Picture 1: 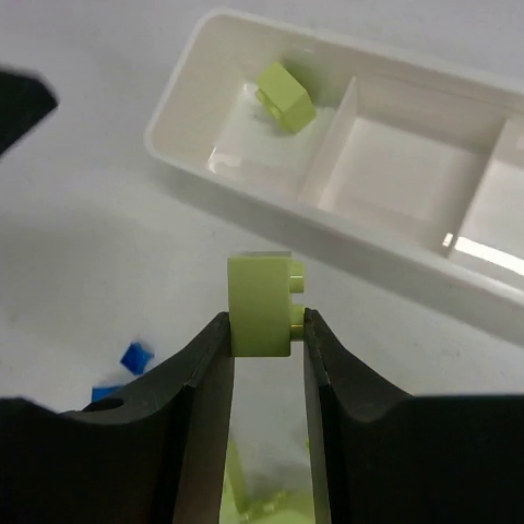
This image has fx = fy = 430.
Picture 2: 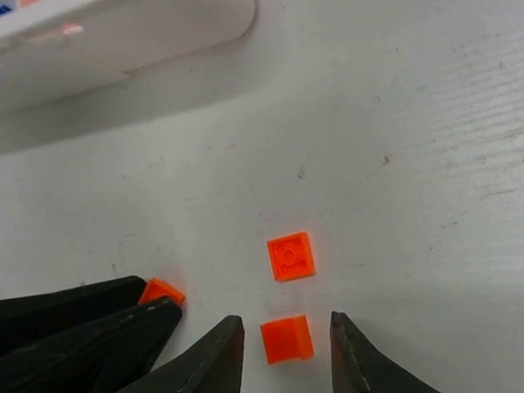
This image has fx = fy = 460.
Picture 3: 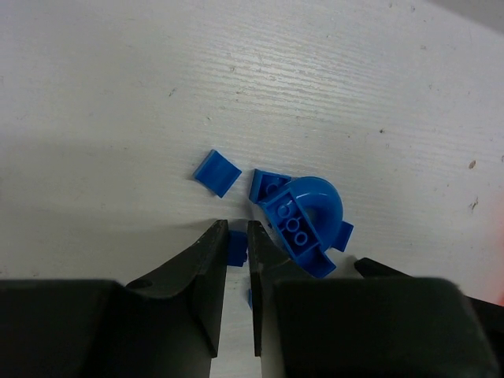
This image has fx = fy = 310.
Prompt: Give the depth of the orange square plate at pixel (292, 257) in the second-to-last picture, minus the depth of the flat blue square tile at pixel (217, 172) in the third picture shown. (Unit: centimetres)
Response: 3.2 cm

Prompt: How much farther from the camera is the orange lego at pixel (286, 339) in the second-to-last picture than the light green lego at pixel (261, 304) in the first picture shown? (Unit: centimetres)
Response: 4.1 cm

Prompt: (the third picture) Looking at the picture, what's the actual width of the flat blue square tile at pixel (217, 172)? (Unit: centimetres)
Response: Roughly 1.7 cm

